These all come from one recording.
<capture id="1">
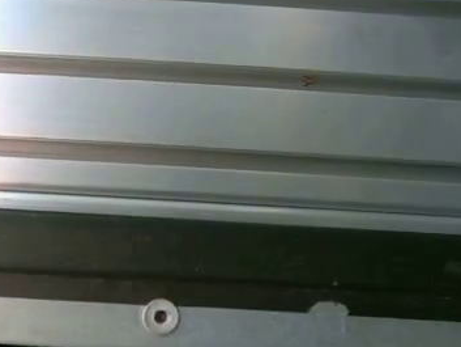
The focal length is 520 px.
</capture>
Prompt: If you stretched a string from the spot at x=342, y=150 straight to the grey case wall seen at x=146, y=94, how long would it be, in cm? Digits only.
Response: 9.7

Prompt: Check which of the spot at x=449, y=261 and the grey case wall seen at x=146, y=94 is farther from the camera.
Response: grey case wall seen at x=146, y=94

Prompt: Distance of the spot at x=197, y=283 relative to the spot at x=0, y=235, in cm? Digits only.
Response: 2.8

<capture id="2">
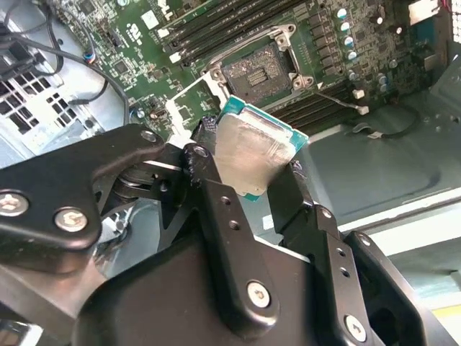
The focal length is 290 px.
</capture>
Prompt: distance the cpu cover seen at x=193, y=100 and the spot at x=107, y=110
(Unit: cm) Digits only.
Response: 10.6

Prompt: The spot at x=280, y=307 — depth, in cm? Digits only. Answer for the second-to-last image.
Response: 7.1

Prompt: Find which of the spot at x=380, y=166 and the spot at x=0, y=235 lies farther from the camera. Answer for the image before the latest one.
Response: spot at x=380, y=166

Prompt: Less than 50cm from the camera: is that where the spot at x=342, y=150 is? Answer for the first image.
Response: yes

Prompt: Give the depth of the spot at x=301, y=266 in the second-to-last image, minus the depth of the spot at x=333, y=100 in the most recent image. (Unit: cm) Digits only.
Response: -23.6

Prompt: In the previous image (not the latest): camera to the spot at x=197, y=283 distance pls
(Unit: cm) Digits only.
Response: 7.0

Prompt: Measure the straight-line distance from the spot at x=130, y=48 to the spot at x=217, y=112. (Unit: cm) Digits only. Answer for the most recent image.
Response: 10.9

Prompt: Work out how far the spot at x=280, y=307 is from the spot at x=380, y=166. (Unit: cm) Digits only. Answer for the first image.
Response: 19.7

